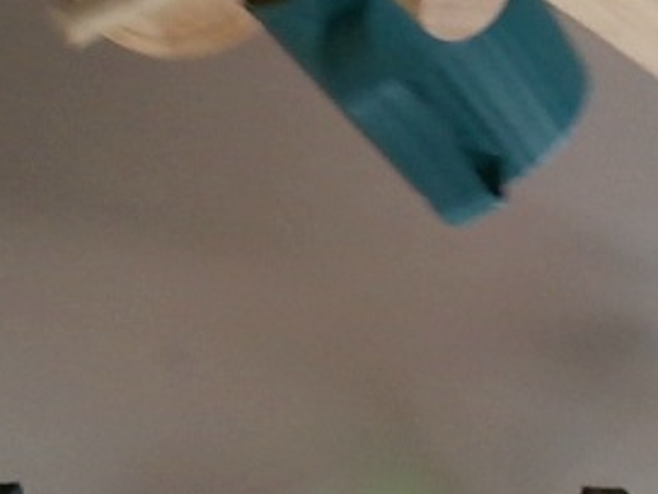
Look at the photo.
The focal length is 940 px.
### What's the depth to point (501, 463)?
1.063 metres

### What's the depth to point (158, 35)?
0.508 metres

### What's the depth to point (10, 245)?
0.567 metres

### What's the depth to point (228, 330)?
0.704 metres

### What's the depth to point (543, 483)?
1.148 metres

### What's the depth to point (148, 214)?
0.598 metres

